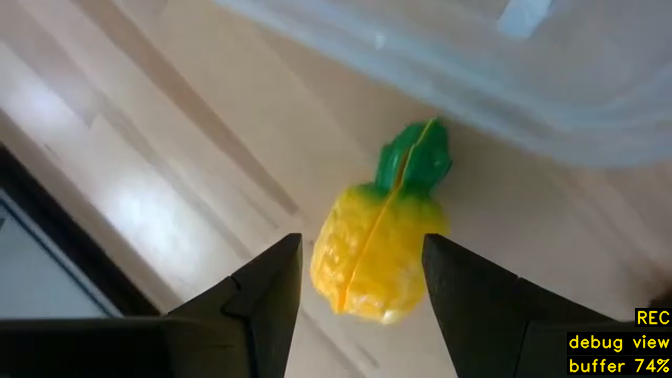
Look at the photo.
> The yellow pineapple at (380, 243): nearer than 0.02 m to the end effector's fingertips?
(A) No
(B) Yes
(B) Yes
